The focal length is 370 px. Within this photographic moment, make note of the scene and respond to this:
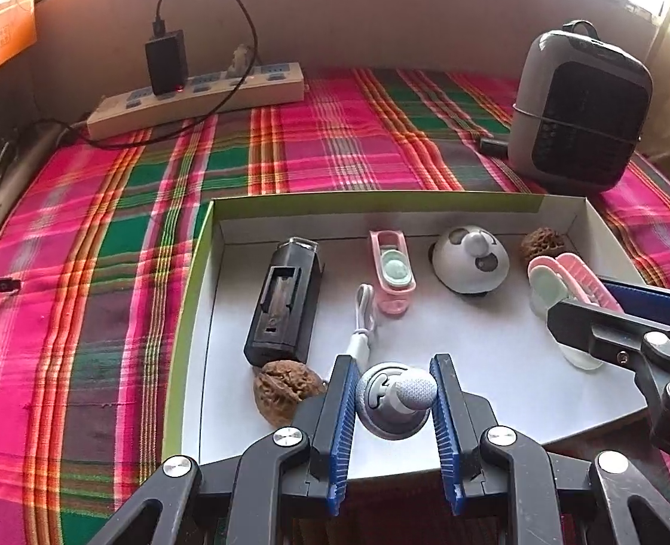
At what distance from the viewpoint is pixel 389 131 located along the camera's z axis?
0.323 metres

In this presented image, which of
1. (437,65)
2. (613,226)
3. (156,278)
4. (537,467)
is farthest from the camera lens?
(437,65)

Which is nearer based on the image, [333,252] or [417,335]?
[417,335]

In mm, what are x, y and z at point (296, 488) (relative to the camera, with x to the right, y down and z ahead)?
(-10, 46, 69)

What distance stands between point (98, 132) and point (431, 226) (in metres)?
0.370

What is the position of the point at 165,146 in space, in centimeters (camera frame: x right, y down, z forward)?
(-16.7, -11.8, 31.3)

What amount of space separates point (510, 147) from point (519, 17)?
335 millimetres

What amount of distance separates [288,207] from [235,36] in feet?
1.135

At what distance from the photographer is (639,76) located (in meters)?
0.181

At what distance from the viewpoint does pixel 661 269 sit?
0.207 m

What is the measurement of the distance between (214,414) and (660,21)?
2.933 ft

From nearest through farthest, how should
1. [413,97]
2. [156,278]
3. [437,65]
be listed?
[156,278] < [413,97] < [437,65]

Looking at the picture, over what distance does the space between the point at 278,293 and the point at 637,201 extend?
34.6 centimetres

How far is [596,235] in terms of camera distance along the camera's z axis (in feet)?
0.638

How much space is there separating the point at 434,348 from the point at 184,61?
1.300 ft

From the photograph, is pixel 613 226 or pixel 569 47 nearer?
pixel 569 47

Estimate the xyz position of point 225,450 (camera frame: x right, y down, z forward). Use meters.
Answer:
(-0.049, 0.075, 0.139)

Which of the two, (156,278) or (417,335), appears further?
(156,278)

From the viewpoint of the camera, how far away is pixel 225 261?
0.210m

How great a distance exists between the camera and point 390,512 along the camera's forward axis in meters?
0.124

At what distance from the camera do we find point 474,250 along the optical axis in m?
0.187

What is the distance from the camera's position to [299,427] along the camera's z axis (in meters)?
0.087

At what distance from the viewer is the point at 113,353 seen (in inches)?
6.74
